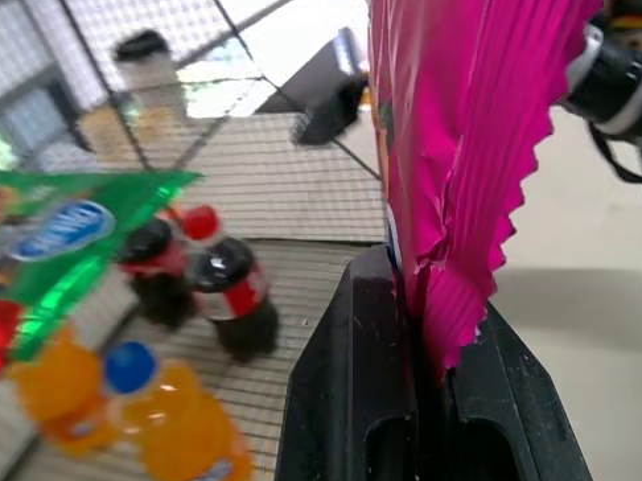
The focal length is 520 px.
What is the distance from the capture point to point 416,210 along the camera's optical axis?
0.219 feet

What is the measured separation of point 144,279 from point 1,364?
24.7 cm

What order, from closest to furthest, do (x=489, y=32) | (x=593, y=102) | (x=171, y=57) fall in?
1. (x=489, y=32)
2. (x=593, y=102)
3. (x=171, y=57)

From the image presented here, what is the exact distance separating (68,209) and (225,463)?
0.190 meters

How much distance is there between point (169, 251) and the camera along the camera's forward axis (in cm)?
47.6

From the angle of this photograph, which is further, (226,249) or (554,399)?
(226,249)

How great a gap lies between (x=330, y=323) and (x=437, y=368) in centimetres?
1.5

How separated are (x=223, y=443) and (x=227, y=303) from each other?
11.1cm

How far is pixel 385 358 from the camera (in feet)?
0.209

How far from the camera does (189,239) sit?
1.329 feet

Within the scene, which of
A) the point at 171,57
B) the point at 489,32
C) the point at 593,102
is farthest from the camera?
the point at 171,57

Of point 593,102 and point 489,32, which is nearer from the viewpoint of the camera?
point 489,32

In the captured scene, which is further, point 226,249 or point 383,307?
point 226,249

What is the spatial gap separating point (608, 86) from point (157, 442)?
370 millimetres

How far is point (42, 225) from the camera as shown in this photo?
298mm

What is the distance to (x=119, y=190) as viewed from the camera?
1.052 ft

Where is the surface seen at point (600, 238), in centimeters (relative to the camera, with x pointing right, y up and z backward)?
(27.3, 0.2, -49.3)

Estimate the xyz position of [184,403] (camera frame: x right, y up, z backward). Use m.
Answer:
(-0.083, -0.099, -0.324)

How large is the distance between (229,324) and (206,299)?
31 mm

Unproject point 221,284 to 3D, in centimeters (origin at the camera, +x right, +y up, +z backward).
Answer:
(-7.7, -3.4, -41.2)

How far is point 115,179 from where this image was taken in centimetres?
33.5

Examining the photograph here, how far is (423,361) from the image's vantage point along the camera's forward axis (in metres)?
0.069

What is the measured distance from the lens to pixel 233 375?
0.466 metres
